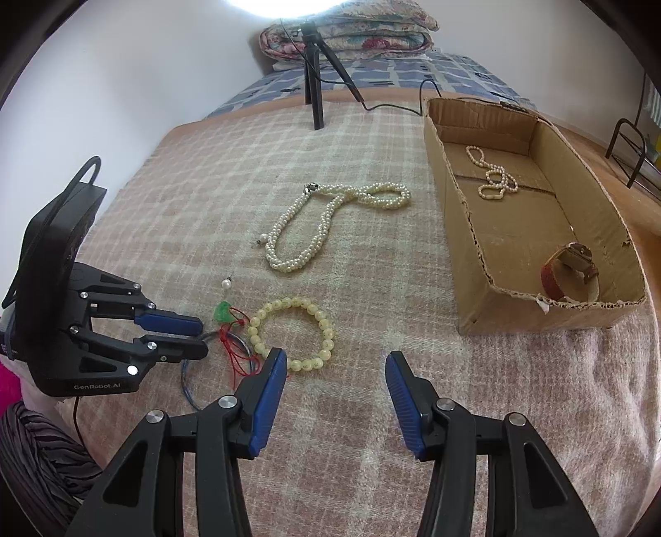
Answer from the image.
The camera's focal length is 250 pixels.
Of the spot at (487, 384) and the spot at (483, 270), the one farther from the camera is the spot at (487, 384).
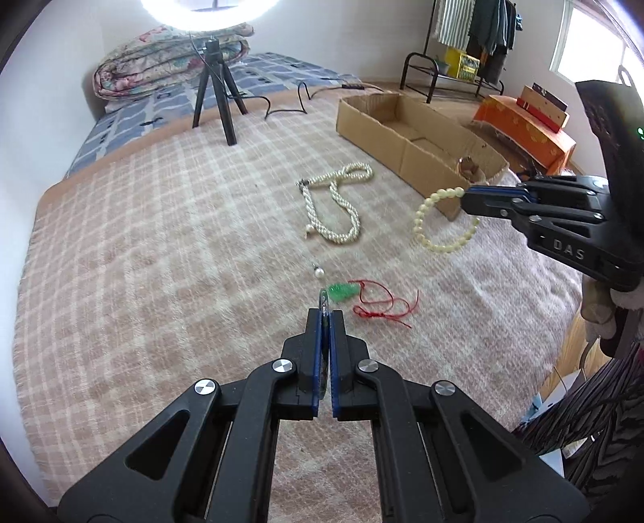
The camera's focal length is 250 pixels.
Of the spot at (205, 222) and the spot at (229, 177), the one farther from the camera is the spot at (229, 177).
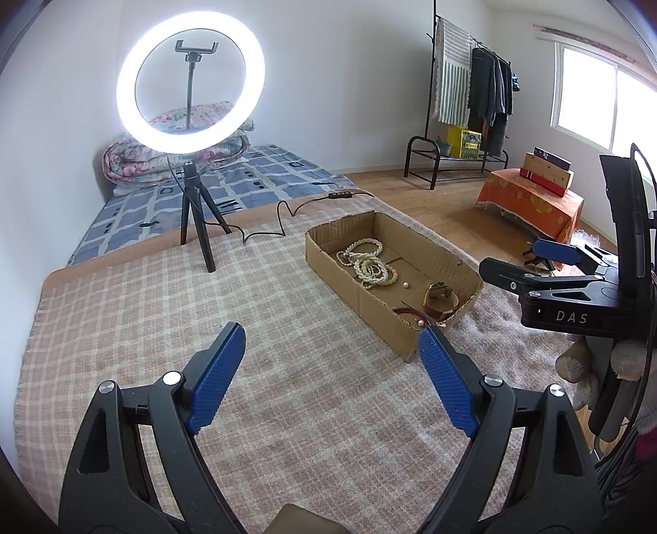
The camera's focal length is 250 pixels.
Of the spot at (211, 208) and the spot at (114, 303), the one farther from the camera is the spot at (211, 208).
